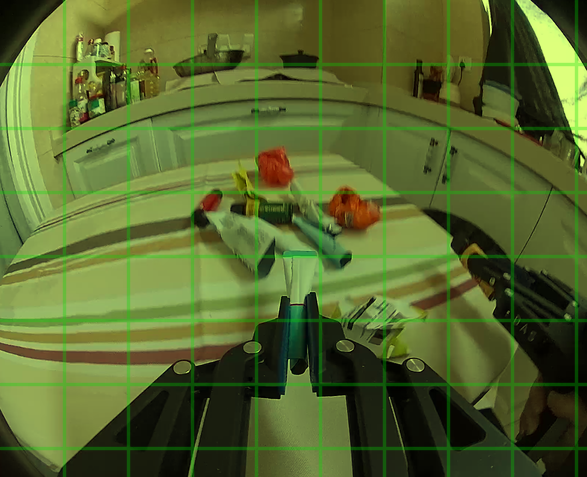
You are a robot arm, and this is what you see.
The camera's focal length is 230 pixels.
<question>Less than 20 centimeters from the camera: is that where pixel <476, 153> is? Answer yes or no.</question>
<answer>No</answer>
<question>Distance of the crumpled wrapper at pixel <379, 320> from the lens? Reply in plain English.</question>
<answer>It's 12.4 centimeters away.</answer>
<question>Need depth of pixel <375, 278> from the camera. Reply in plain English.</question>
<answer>Roughly 18.9 centimeters from the viewpoint.</answer>
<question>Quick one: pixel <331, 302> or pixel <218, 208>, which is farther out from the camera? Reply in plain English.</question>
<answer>Probably pixel <218, 208>.</answer>
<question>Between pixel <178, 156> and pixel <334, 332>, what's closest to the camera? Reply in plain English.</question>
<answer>Pixel <334, 332> is closer to the camera.</answer>
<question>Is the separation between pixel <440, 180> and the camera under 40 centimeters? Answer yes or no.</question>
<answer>No</answer>
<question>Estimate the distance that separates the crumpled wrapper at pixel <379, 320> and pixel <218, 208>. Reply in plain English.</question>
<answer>approx 23.5 centimeters</answer>
